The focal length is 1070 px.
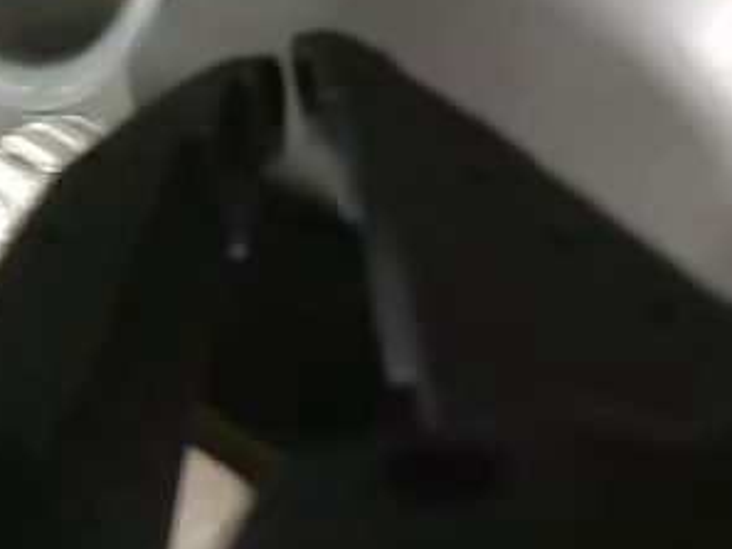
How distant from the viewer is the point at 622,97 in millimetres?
258

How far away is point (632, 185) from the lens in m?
0.273

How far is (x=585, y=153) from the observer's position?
0.909 ft

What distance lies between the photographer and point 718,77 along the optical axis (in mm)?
236
